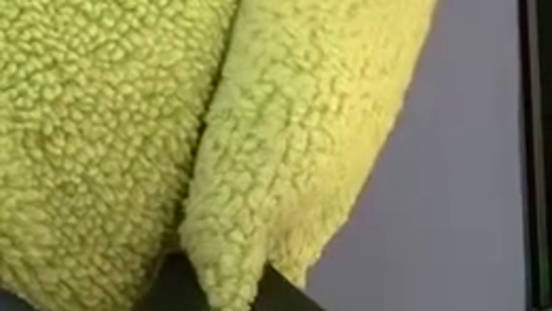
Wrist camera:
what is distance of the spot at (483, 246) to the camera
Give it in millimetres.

221

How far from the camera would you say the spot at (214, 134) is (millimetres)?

120

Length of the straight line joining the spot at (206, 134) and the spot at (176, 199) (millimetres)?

13

